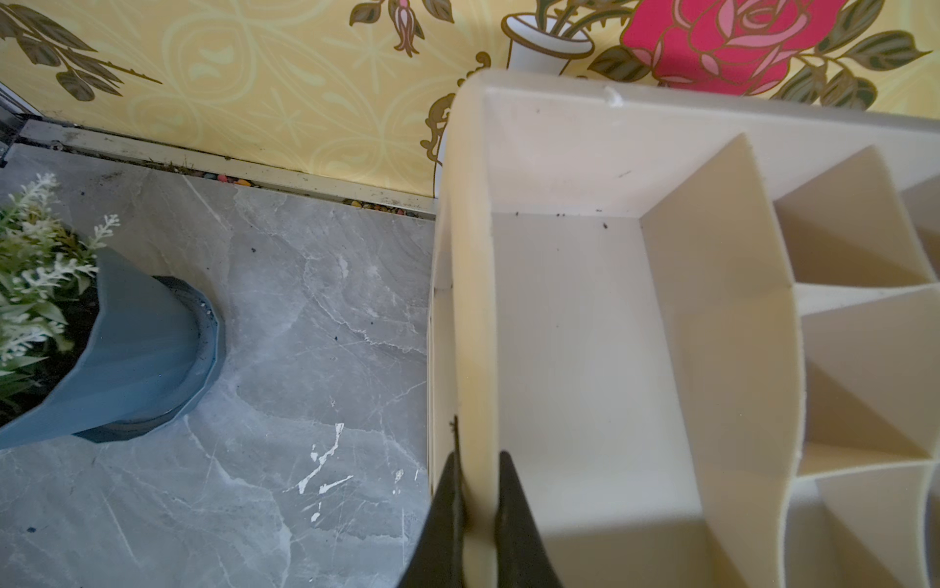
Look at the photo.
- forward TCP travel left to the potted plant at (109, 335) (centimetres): 10
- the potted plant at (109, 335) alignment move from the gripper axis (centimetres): left by 22 and down by 3
